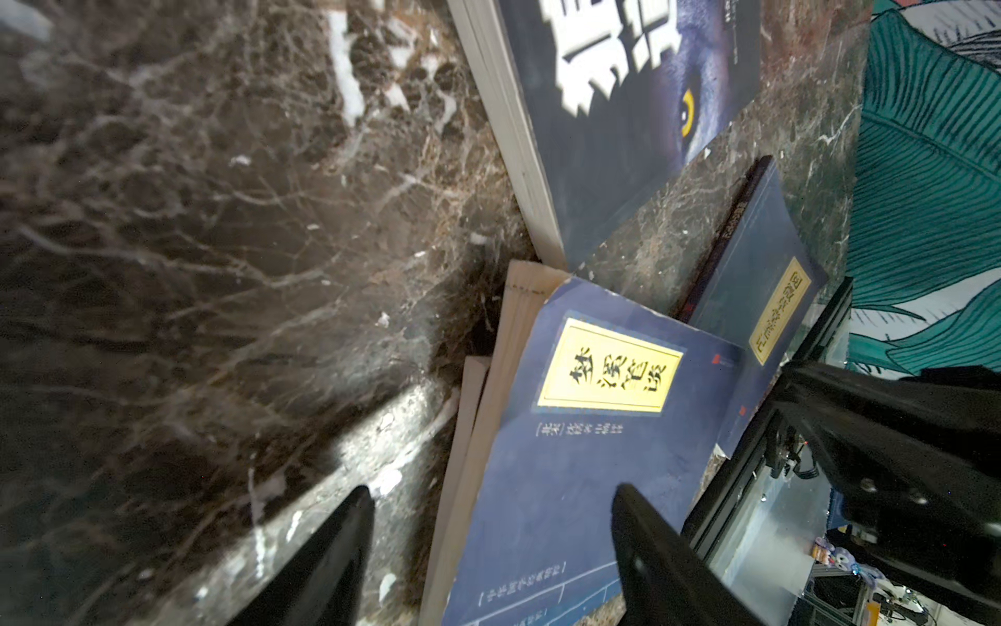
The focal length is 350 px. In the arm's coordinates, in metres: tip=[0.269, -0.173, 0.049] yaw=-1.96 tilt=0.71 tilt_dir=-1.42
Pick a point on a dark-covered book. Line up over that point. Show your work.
Dark-covered book: pixel (613, 83)
Going straight down, the gripper lands at: (422, 445)
Gap right in the picture ≈ 0.074 m
Gap up in the picture ≈ 0.125 m
Picture right, in the arm's axes = (cos(yaw), sin(yaw)) = (cos(-1.96), sin(-1.96)) = (-0.379, -0.925)
Picture up, in the arm's axes = (-sin(yaw), cos(yaw)) = (0.925, -0.379)
Move = gap right × picture right + gap up × picture up = 0.074 × (-0.379, -0.925) + 0.125 × (0.925, -0.379) = (0.088, -0.116) m
Goal = tip + move = (0.269, -0.173) + (0.088, -0.116) = (0.357, -0.289) m
Distance to move = √(0.088² + (-0.116)²) = 0.146 m
Lined up already (within 0.02 m)? 0.146 ≥ 0.02, so no
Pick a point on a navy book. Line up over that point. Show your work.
Navy book: pixel (613, 394)
Going straight down, the gripper lands at: (422, 445)
Gap right in the picture ≈ 0.076 m
Gap up in the picture ≈ 0.007 m
Picture right, in the arm's axes = (cos(yaw), sin(yaw)) = (cos(-1.96), sin(-1.96)) = (-0.379, -0.925)
Picture up, in the arm's axes = (-sin(yaw), cos(yaw)) = (0.925, -0.379)
Move = gap right × picture right + gap up × picture up = 0.076 × (-0.379, -0.925) + 0.007 × (0.925, -0.379) = (-0.022, -0.073) m
Goal = tip + move = (0.269, -0.173) + (-0.022, -0.073) = (0.247, -0.246) m
Distance to move = √((-0.022)² + (-0.073)²) = 0.076 m
Lined up already (within 0.02 m)? 0.076 ≥ 0.02, so no
